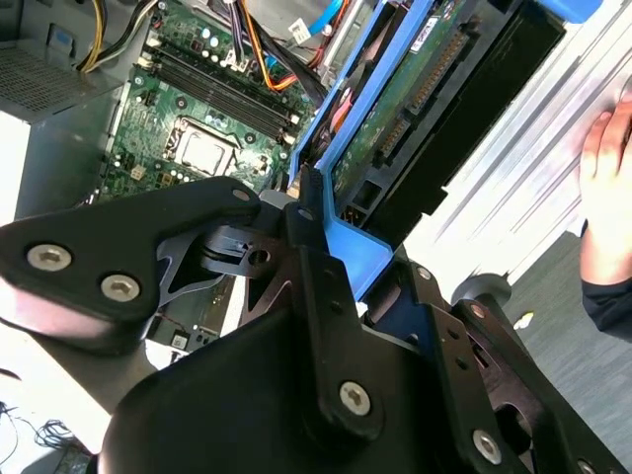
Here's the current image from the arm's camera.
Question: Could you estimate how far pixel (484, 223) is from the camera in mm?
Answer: 477

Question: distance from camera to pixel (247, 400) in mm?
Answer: 62

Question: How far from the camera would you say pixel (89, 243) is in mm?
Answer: 72

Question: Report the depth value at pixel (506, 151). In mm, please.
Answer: 431

